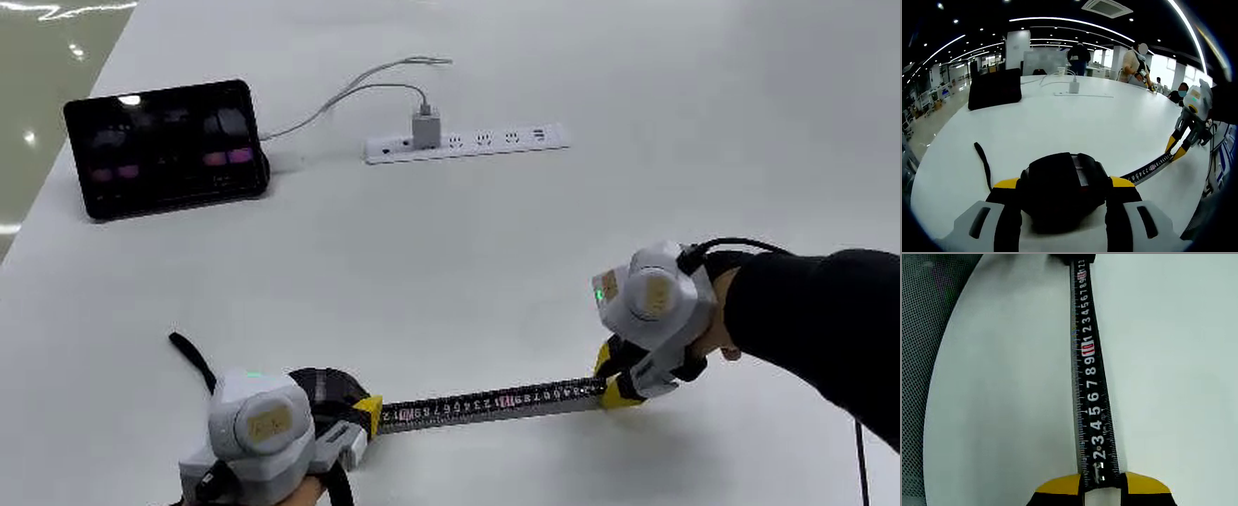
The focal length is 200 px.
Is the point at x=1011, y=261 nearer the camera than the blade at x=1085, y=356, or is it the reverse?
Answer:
The blade at x=1085, y=356.
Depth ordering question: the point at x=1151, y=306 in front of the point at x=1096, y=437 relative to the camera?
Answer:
No.
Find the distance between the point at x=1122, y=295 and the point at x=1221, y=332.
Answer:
4.3 in.
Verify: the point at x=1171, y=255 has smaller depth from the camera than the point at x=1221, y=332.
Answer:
No.
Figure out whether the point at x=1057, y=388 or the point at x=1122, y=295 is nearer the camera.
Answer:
The point at x=1057, y=388.
